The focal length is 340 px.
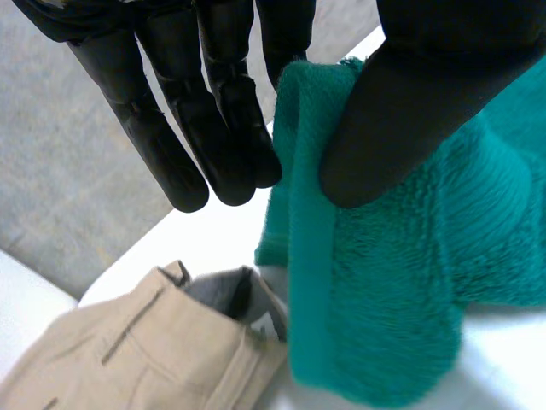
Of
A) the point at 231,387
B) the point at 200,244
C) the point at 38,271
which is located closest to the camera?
the point at 231,387

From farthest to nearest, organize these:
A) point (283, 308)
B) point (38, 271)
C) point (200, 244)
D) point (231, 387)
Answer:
point (38, 271)
point (200, 244)
point (283, 308)
point (231, 387)

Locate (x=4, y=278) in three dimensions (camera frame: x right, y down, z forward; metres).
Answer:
(-0.379, 0.100, 0.467)

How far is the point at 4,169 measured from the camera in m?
0.494

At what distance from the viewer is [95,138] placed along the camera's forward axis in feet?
1.739

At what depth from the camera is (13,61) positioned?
463 mm

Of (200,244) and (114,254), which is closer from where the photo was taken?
(200,244)

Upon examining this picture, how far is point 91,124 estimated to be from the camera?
0.522 m

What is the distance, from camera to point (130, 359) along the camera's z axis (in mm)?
178

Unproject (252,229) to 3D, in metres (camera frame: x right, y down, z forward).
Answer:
(-0.023, 0.024, 0.373)

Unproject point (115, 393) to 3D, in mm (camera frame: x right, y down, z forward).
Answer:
(-83, 97, 174)

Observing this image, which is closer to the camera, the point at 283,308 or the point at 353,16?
the point at 283,308

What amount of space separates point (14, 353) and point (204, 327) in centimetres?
35.6

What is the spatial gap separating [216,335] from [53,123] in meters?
0.489

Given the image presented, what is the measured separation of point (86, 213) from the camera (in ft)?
1.822

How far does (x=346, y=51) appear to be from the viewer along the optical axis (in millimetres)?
659

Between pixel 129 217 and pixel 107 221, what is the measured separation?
3.6cm

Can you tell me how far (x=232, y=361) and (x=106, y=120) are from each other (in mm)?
489

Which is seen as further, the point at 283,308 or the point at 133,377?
the point at 283,308

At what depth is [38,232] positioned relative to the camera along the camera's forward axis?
1.756ft

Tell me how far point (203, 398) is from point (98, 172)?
1.594 feet

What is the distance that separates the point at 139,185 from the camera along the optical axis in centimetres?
57.7

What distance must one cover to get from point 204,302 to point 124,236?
43.3 centimetres
